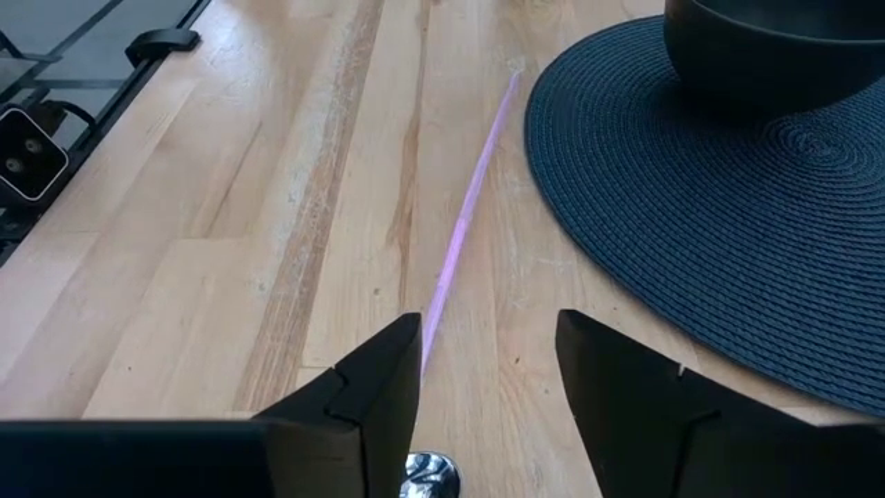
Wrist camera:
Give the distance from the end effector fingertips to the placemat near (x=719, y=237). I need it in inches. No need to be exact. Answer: I estimate 8 in.
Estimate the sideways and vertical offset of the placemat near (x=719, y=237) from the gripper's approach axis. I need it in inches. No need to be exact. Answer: It's 6 in to the right and 1 in down in the gripper's frame.
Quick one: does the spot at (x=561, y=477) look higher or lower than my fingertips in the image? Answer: In the image, the spot at (x=561, y=477) appears lower than the fingertips.
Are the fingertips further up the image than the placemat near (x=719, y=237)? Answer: No.
